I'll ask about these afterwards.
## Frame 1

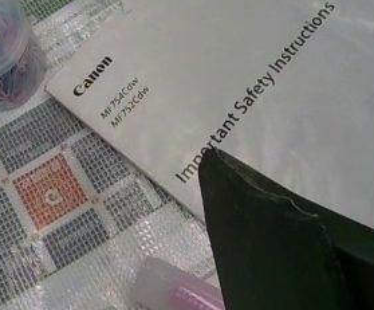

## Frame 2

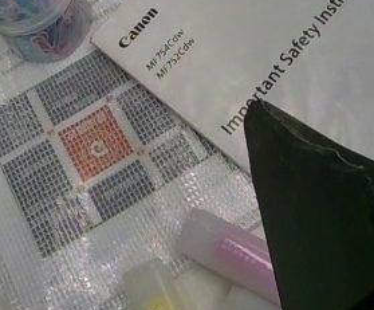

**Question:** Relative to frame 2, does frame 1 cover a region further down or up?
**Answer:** Up.

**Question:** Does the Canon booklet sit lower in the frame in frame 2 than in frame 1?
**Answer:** No.

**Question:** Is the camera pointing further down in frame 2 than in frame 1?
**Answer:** Yes.

